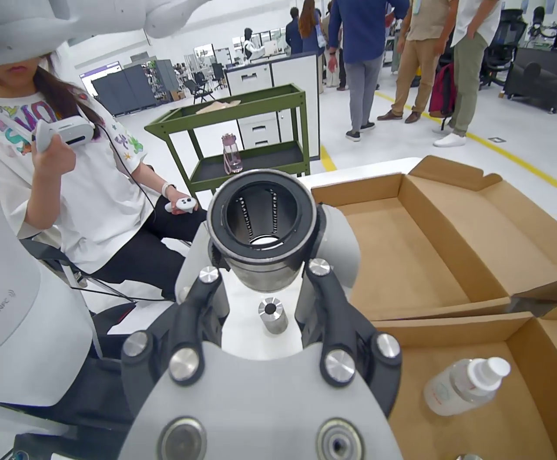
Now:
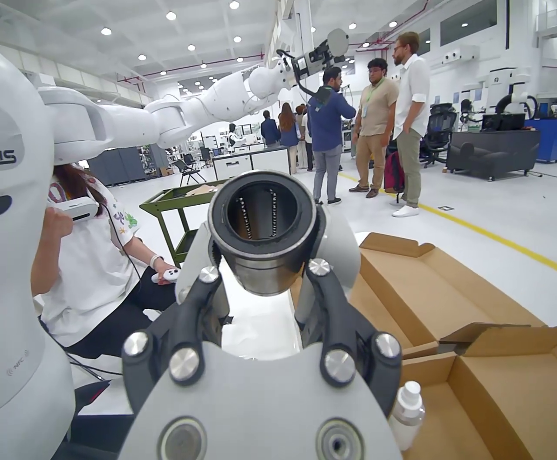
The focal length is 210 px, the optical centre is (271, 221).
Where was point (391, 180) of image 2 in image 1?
[440, 100]
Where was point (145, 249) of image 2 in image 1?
[155, 177]
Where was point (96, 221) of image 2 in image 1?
[95, 146]
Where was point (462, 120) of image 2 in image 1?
[532, 33]
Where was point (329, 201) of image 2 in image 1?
[361, 126]
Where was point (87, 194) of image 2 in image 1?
[78, 113]
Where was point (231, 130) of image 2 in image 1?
[247, 38]
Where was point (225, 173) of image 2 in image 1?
[240, 88]
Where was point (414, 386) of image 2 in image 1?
[499, 364]
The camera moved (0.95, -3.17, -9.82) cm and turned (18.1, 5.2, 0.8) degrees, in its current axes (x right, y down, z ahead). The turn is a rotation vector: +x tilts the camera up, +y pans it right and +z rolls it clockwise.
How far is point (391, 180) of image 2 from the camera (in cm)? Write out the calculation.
Same point in image 1: (440, 100)
Lens distortion: too large to triangulate
Estimated depth ≈ 254.3 cm
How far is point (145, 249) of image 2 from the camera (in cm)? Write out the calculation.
Same point in image 1: (155, 177)
Lens distortion: small
Corrected for the turn = (155, 177) rotated by (-18.1, -5.2, -0.8) degrees = (131, 245)
Shift in x = 131 − 145 = -14 px
Pixels from centre = 131 − 271 = -140 px
Depth = (focal length × move right − pixels from centre × move ahead) / shift = (210 × 0.95 − (-140) × (-9.82)) / (-14) = (199.5 − 1374.8) / (-14) = -1175.3 / (-14) = 84.0 cm
